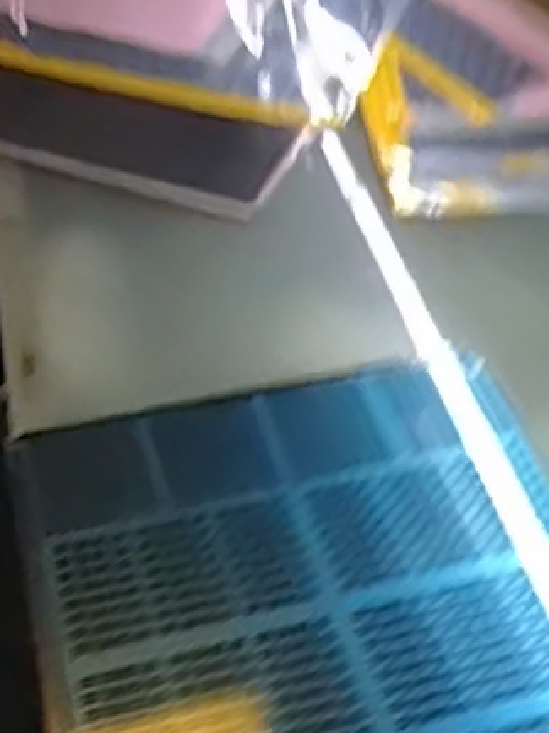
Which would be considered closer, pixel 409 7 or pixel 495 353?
pixel 495 353

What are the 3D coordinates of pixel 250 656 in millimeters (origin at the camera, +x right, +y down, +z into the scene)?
(-16, 193, 678)

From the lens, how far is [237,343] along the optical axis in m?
1.137

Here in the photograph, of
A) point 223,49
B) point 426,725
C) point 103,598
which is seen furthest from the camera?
point 223,49

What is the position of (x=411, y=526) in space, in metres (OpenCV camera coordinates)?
(0.101, 0.118, 0.759)

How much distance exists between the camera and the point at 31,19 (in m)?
1.346

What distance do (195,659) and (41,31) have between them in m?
0.924

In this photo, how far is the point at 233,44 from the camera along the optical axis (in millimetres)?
1259

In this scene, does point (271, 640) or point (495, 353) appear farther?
point (495, 353)

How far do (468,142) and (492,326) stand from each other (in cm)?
20.5

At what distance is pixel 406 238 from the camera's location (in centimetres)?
109.6

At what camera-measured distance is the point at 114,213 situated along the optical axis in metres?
1.092

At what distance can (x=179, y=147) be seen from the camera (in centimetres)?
122.7

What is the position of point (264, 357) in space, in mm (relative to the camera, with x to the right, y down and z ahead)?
(-11, -9, 1143)

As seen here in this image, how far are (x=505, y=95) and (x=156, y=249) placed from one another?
43.3cm

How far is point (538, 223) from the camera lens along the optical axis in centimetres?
107.6

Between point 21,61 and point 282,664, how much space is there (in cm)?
83.9

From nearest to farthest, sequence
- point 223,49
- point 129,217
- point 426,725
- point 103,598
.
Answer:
point 426,725, point 103,598, point 129,217, point 223,49

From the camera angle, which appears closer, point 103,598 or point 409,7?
point 103,598

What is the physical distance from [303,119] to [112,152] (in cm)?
23.2

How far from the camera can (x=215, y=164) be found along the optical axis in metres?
1.196

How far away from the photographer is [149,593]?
72.0 centimetres

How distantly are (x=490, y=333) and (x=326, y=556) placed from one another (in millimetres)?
443
